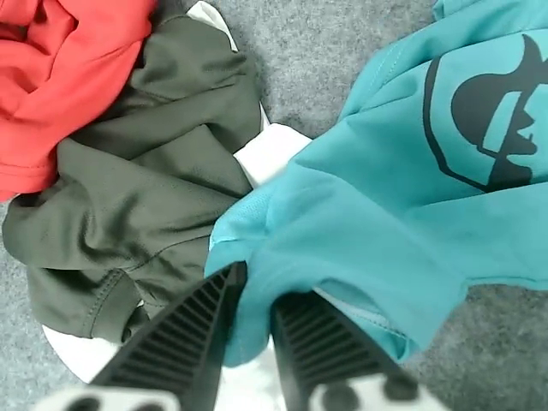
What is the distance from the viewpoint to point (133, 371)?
3.27 inches

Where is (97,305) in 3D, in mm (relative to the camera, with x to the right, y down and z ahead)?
(-95, 54, 211)

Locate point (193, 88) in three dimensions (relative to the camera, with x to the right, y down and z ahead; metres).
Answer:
(-0.047, -0.071, 0.232)

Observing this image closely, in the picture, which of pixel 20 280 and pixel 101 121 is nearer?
pixel 101 121

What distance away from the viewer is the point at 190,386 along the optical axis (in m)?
0.08

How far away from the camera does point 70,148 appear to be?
0.681 feet

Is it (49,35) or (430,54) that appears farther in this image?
(49,35)

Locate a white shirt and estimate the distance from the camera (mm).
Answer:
(274, 154), 224 mm

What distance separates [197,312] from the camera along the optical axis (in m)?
0.10

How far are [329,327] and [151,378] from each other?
4.4 cm

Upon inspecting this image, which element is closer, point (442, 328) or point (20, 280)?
point (442, 328)

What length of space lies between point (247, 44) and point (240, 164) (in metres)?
0.09

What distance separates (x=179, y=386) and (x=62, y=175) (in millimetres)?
169

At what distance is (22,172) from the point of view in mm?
212

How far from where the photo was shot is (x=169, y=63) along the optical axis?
0.23 meters

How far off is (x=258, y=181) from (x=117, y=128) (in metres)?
0.09

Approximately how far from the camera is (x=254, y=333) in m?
0.12

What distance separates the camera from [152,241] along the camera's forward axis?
0.711 feet
